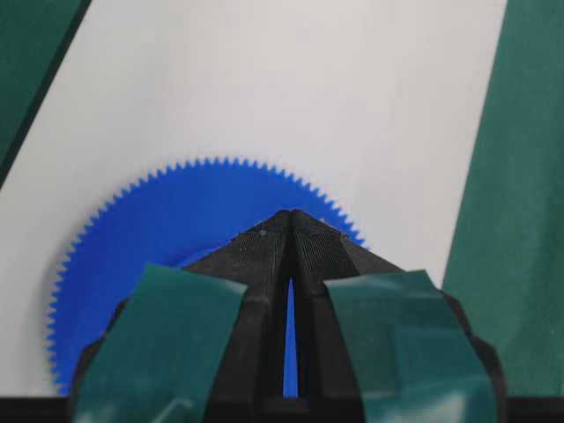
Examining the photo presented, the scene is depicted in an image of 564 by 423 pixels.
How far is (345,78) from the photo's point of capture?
29.8 cm

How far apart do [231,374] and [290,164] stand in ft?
0.730

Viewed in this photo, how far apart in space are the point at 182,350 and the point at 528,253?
9.99 inches

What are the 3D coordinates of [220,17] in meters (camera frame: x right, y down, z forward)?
(-0.027, -0.102, 0.301)

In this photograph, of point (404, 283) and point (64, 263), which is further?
point (64, 263)

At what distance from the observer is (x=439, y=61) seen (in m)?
0.303

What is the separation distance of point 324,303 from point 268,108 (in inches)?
8.49

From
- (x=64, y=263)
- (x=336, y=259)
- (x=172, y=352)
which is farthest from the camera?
(x=64, y=263)

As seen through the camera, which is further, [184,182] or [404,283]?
[184,182]

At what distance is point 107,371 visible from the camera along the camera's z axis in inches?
2.66

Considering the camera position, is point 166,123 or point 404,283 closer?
point 404,283

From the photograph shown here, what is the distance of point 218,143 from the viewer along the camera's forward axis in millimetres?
284

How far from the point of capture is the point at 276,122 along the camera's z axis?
11.42 inches

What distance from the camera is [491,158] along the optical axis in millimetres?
292

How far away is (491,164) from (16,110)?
249 mm

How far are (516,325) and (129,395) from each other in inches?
10.00

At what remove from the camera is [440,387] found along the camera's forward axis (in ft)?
0.213

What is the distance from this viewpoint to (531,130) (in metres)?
0.295

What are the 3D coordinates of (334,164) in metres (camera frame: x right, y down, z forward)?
(0.032, -0.022, 0.287)

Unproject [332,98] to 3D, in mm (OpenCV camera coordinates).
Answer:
(32, -58, 296)

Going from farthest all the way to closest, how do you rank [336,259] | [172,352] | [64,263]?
[64,263], [336,259], [172,352]

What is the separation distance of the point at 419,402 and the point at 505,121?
0.265 m

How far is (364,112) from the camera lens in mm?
295
